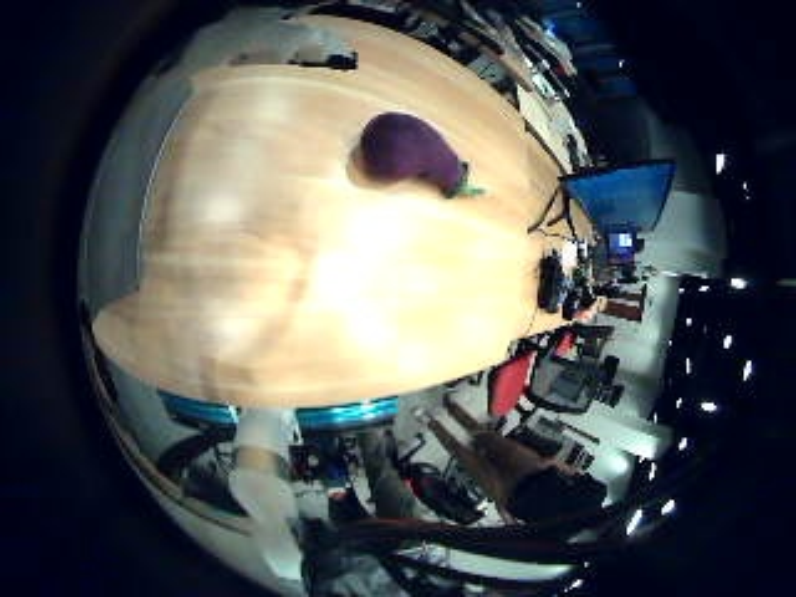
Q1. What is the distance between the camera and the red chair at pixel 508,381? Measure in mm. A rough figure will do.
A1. 1014

